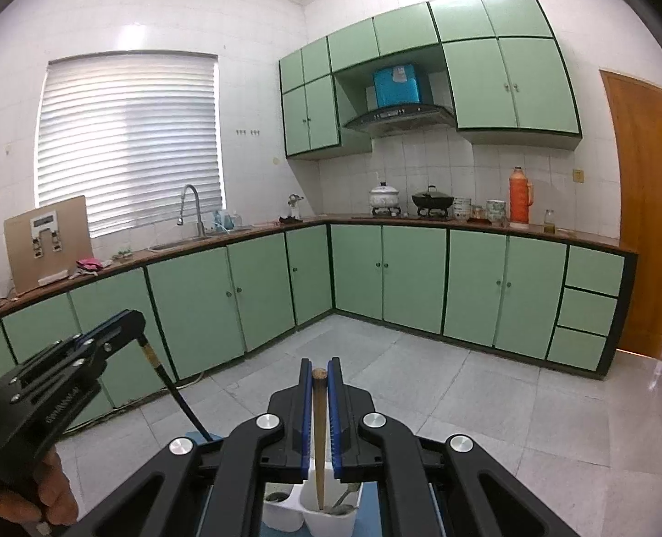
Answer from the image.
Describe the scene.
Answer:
A tiled kitchen has green cabinets along two walls, with a sink under a window with closed blinds and pots on the counter beneath a range hood. In the foreground, dark gripper jaws hold a wooden stick above white containers with metal utensils. A hand holds another black gripper-like device on the left.
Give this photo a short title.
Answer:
Gripper in a green kitchen
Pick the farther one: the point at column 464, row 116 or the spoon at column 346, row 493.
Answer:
the point at column 464, row 116
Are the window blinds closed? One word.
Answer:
Yes
